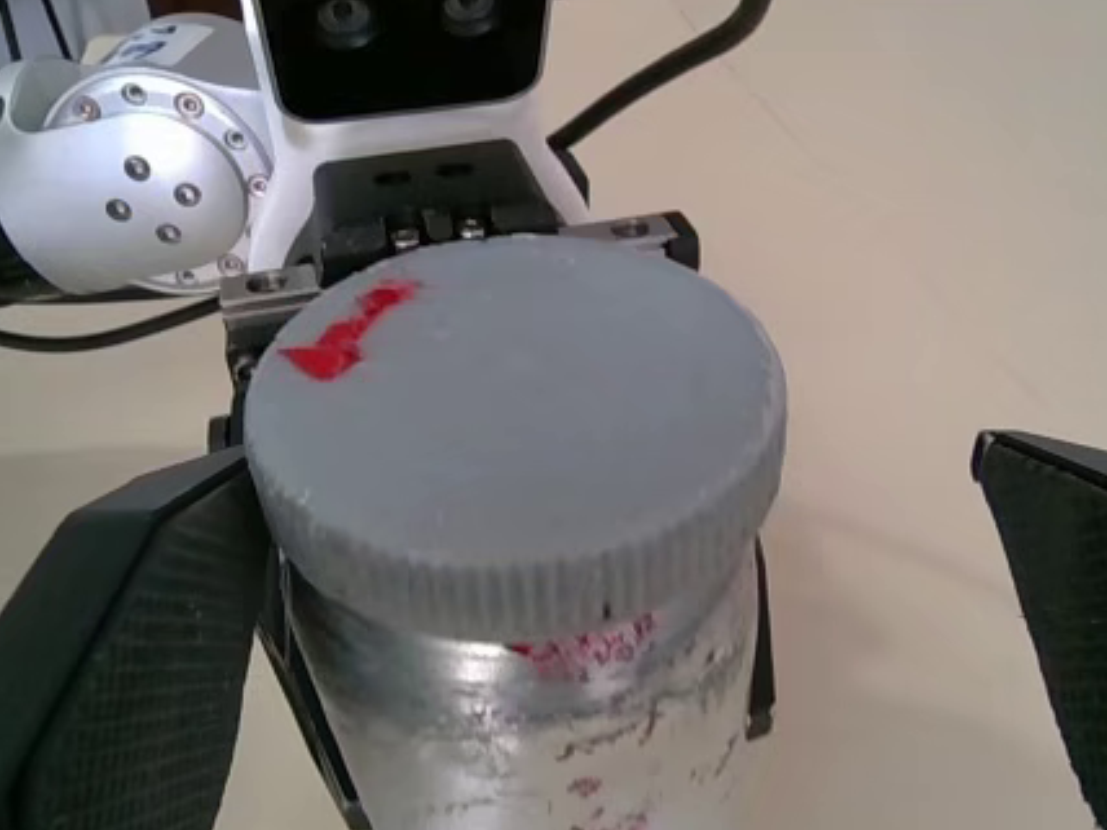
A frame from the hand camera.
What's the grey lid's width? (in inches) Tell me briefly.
Just about 1.8 inches.
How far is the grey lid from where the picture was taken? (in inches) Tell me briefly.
3.3 inches, roughly.
